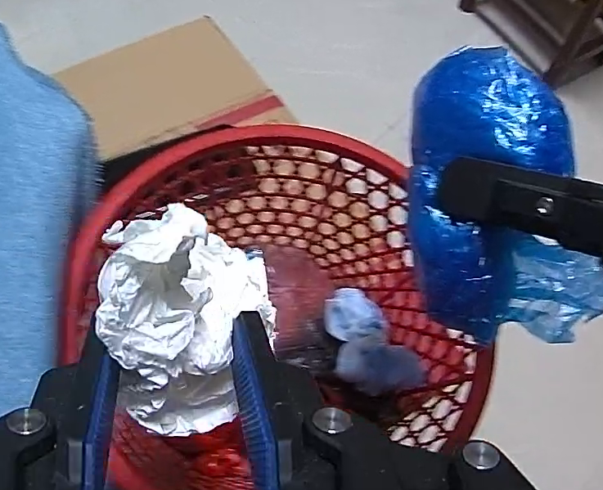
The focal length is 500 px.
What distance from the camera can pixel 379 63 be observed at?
1151 millimetres

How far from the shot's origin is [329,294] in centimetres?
35.4

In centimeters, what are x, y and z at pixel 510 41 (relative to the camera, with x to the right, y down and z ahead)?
(63.0, -54.6, 127.3)

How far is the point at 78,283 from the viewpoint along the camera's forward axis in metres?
0.24

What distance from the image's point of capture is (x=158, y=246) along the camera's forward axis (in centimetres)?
9.8

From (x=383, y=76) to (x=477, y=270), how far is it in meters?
1.06

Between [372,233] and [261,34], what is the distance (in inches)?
37.46

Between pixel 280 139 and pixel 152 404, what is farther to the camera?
pixel 280 139

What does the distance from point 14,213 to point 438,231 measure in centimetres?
18.6

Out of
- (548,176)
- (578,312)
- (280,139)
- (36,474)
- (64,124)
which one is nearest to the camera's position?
(36,474)

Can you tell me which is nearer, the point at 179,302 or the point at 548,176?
the point at 179,302

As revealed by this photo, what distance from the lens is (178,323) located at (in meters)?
0.10

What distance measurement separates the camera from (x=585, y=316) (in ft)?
0.53

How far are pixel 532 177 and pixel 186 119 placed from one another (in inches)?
14.94

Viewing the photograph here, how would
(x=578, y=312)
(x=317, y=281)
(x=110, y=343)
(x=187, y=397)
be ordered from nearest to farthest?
(x=110, y=343)
(x=187, y=397)
(x=578, y=312)
(x=317, y=281)

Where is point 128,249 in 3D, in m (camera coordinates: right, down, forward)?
(-0.035, 0.001, 0.097)

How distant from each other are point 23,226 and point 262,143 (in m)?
0.15

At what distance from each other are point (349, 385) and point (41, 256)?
19.6 centimetres

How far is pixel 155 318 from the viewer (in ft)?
0.32

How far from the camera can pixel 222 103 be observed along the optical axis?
478 mm

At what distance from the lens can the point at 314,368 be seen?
310mm

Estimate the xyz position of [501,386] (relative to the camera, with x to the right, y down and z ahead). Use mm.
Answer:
(364, 248, 820)

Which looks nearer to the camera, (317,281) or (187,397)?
(187,397)
